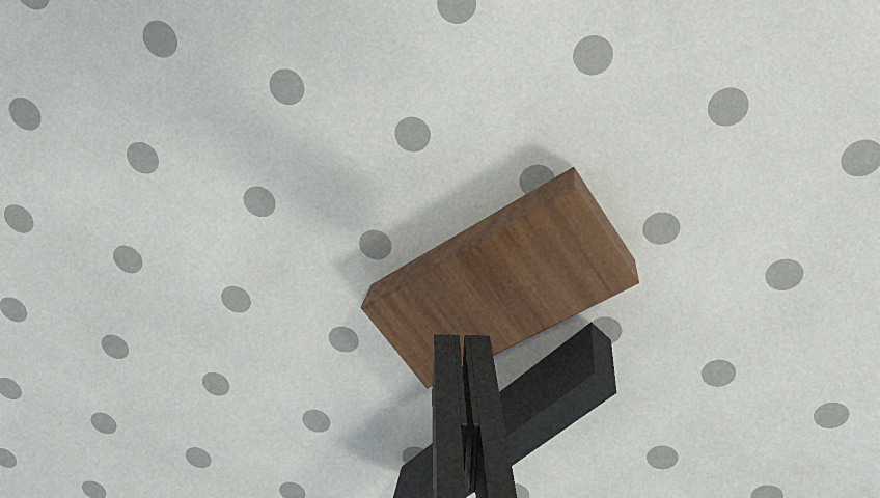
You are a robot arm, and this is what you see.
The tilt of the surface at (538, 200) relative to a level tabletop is 89 degrees.
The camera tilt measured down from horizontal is 62 degrees.
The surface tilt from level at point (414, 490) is 90 degrees.
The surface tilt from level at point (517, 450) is 0 degrees.
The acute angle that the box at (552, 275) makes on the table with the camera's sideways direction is 36 degrees.
